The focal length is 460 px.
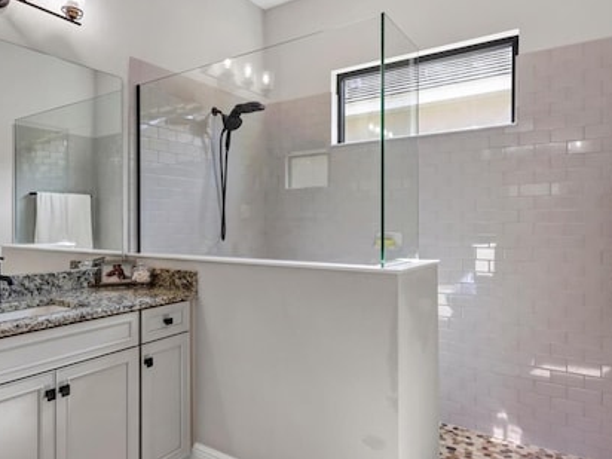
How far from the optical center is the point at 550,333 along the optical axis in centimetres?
274

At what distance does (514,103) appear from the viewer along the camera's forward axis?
2.83 metres

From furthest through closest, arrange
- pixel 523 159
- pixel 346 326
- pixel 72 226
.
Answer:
pixel 523 159, pixel 72 226, pixel 346 326

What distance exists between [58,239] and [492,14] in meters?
2.78

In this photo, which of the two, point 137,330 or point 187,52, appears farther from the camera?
point 187,52

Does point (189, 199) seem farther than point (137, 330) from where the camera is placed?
Yes

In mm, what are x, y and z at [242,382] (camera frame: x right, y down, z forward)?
(-298, 702, 2124)

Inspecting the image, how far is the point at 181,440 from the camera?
217 cm

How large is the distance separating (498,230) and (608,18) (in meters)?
1.22

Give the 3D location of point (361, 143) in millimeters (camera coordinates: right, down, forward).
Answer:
(298, -482, 2623)

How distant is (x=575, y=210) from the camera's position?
265cm

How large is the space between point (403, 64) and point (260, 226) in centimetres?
131

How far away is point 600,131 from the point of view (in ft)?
8.48

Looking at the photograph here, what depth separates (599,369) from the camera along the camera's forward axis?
2.62 meters

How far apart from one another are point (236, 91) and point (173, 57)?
1.53ft

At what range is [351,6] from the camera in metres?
3.32

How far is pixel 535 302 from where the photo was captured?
2.77 meters

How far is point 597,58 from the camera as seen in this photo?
2588 mm

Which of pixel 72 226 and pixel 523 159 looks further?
pixel 523 159

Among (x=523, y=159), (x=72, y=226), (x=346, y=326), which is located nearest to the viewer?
(x=346, y=326)

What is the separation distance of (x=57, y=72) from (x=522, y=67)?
8.35 ft

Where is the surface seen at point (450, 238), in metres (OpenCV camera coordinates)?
(0.88, 0.05, 2.98)

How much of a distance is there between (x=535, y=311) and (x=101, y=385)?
2.31 metres
